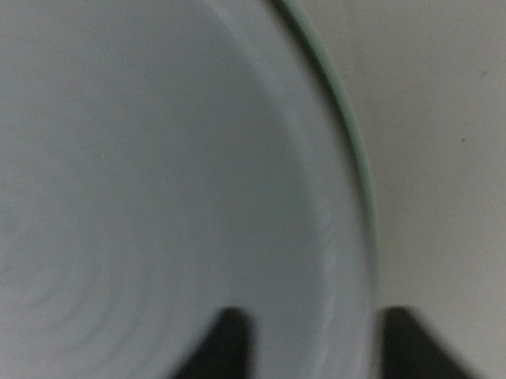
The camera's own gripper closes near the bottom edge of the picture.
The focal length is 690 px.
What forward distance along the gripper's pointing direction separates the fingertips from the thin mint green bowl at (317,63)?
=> 64 millimetres ahead.
